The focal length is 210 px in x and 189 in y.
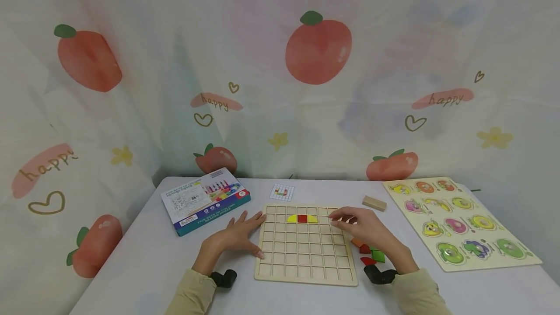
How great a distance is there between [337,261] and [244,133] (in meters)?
0.44

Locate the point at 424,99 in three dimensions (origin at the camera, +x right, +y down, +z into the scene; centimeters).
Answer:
(38.5, -16.1, 52.5)

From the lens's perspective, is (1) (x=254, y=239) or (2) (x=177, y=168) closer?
(1) (x=254, y=239)

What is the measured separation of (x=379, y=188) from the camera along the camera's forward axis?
665 millimetres

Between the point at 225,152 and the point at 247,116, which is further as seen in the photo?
the point at 225,152

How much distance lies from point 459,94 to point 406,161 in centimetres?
23.8

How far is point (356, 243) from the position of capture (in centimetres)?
52.1

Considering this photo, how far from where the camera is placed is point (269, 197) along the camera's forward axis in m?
0.66

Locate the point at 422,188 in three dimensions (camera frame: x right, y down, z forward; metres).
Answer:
(0.475, 0.105, 0.656)

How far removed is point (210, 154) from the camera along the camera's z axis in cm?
71.5

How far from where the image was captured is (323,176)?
74.3 cm

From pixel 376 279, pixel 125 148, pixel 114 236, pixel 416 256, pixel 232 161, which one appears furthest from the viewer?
pixel 232 161

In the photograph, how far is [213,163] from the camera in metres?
0.74

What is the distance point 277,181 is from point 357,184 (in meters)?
0.26

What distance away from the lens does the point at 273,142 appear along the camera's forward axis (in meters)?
0.62

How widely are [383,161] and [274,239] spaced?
0.43m

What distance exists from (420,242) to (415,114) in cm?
35.7

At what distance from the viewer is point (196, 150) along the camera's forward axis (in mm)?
699

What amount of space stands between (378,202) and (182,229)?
548 mm

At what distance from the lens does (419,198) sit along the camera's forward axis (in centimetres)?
62.3

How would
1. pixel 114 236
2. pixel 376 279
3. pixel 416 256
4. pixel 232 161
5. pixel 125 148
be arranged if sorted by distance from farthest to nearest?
pixel 232 161 → pixel 125 148 → pixel 114 236 → pixel 416 256 → pixel 376 279

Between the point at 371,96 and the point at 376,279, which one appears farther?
the point at 371,96

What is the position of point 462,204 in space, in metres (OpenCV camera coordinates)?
(0.549, 0.148, 0.602)
